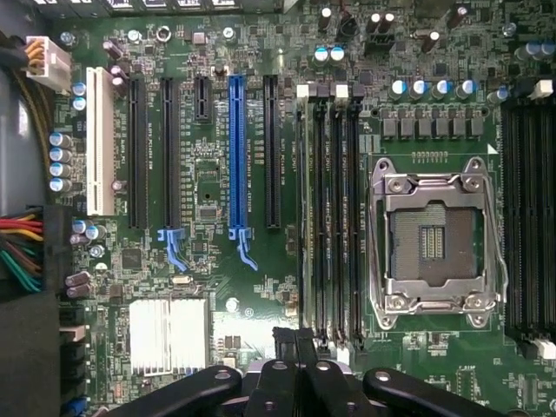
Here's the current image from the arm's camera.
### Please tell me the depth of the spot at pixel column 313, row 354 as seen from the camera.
11.2 cm

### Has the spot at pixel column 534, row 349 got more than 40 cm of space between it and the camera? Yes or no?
no

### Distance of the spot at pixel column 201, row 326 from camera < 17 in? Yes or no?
yes

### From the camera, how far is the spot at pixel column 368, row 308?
20.5 cm

